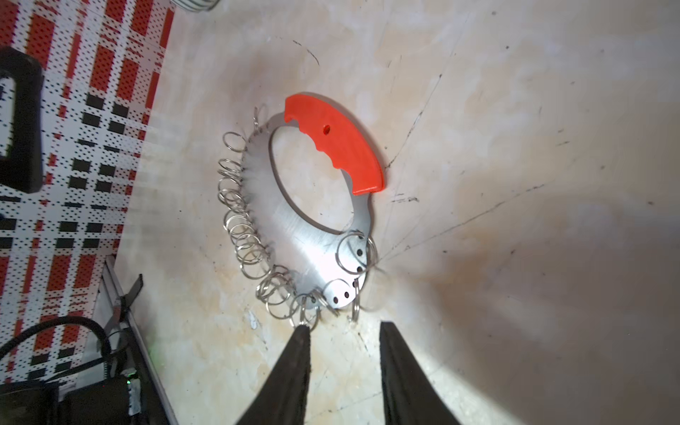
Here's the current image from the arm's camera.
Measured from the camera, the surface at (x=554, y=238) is 3.8 inches away.
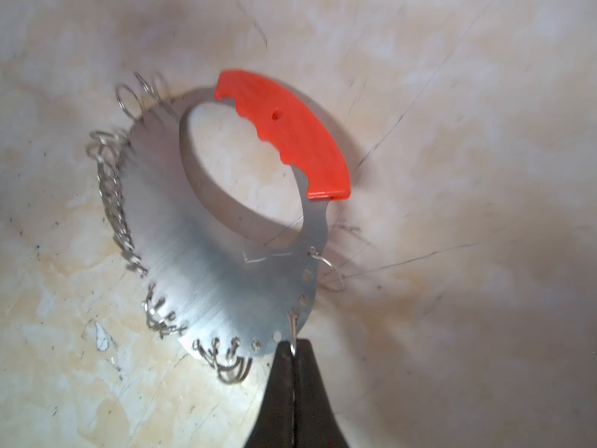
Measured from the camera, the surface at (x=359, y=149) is 5.8 inches away.
